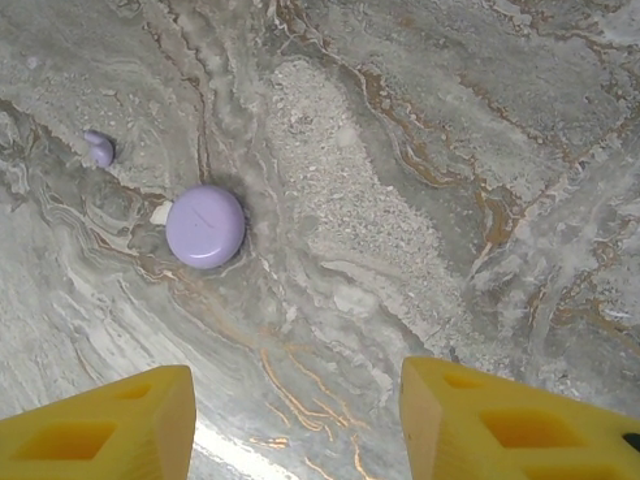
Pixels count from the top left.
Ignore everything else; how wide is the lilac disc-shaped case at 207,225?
About 49 mm

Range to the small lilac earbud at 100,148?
About 341 mm

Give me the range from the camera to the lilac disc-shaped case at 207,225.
About 294 mm

